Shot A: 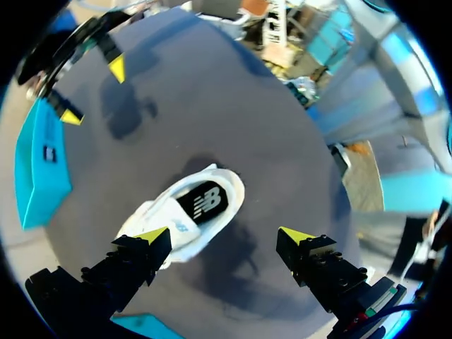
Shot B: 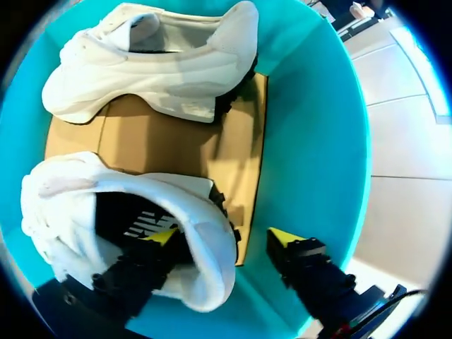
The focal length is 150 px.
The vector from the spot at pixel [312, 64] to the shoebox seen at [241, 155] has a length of 5.2 inches.
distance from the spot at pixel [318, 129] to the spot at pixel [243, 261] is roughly 7.3 inches
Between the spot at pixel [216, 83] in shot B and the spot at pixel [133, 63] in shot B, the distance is 2.7 inches.
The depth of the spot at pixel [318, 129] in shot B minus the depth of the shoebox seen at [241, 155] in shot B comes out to -3.2 inches.
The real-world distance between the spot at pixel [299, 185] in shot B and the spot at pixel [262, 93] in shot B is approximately 5.6 inches.
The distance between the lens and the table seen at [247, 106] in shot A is 12.2 inches.
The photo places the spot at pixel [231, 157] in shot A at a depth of 11.5 inches.
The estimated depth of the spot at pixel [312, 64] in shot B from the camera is 3.7 inches.
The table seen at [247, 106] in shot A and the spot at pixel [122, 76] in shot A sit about 10.2 inches from each other.
